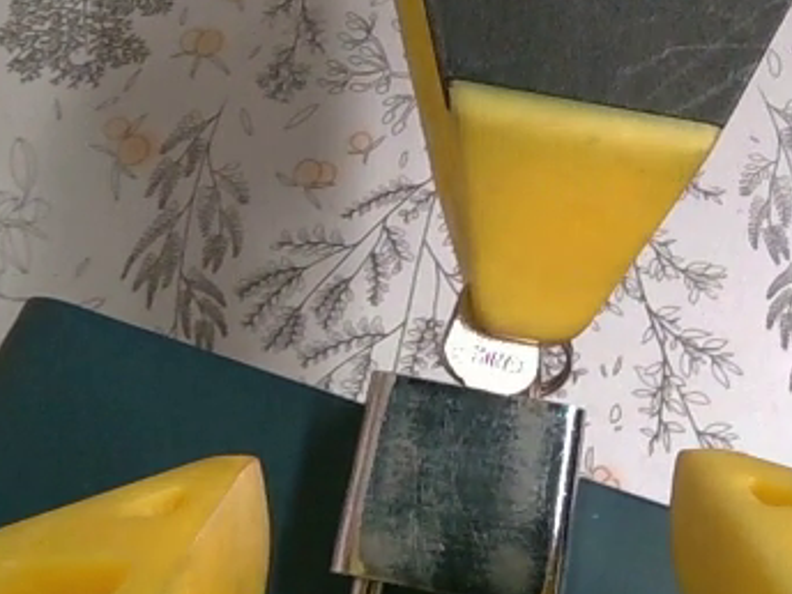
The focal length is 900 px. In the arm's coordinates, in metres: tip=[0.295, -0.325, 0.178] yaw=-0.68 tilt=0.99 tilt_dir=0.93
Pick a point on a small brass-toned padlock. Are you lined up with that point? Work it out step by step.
Small brass-toned padlock: at (461, 498)
Where the gripper would land if lowered straight down: (479, 531)
Offset right in the image ≈ -0.002 m
Offset up in the image ≈ 0.005 m
Image right, in the arm's axes = (cos(yaw), sin(yaw)) = (cos(-0.68), sin(-0.68)) = (0.778, -0.629)
Image up, in the arm's axes = (-sin(yaw), cos(yaw)) = (0.629, 0.778)
Move = offset right × image right + offset up × image up = -0.002 × (0.778, -0.629) + 0.005 × (0.629, 0.778) = (0.002, 0.005) m
Goal = tip + move = (0.295, -0.325) + (0.002, 0.005) = (0.297, -0.320) m
Length of the move = √(0.002² + 0.005²) = 0.005 m
Lined up (within 0.02 m)? 0.005 < 0.02, so yes
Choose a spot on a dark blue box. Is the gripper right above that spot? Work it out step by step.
Dark blue box: at (54, 417)
Where the gripper would land if lowered straight down: (479, 531)
Offset right in the image ≈ -0.066 m
Offset up in the image ≈ 0.019 m
Image right, in the arm's axes = (cos(yaw), sin(yaw)) = (cos(-0.68), sin(-0.68)) = (0.778, -0.629)
Image up, in the arm's axes = (-sin(yaw), cos(yaw)) = (0.629, 0.778)
Move = offset right × image right + offset up × image up = -0.066 × (0.778, -0.629) + 0.019 × (0.629, 0.778) = (-0.039, 0.056) m
Goal = tip + move = (0.295, -0.325) + (-0.039, 0.056) = (0.256, -0.269) m
Length of the move = √((-0.039)² + 0.056²) = 0.068 m
Lined up (within 0.02 m)? 0.068 ≥ 0.02, so no
